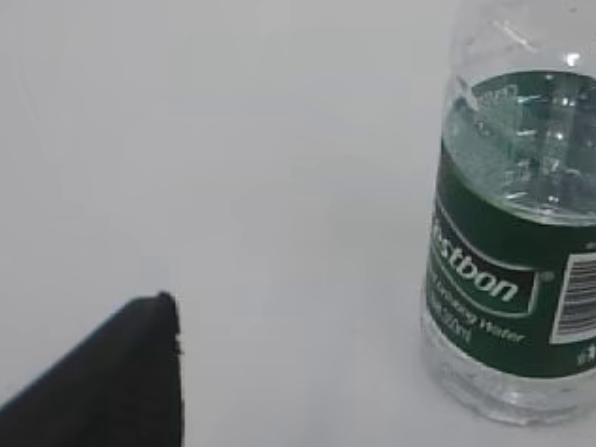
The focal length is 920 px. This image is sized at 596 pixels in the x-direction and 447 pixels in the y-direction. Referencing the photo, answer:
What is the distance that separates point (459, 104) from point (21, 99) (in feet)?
0.746

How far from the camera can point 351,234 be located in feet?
1.034

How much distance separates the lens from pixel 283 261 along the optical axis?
1.006 ft

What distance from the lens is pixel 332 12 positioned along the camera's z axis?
1.413ft

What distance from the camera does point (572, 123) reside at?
0.619 ft

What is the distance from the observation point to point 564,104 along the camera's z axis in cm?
18.7

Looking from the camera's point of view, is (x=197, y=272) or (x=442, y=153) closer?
(x=442, y=153)

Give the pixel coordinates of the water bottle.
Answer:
[562, 117]

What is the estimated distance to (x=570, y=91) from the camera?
186mm

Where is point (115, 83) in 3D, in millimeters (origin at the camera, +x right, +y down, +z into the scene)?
(-74, -57, 387)

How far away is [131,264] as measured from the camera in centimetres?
30.8

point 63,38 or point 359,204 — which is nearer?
point 359,204

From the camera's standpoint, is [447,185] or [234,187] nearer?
[447,185]

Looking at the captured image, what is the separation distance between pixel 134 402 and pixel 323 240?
0.210 metres

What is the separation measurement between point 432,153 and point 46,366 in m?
0.154

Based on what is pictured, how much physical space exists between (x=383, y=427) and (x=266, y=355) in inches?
1.65

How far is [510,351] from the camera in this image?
0.756ft

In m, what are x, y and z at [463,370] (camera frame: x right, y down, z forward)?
(0.043, 0.039, 0.245)
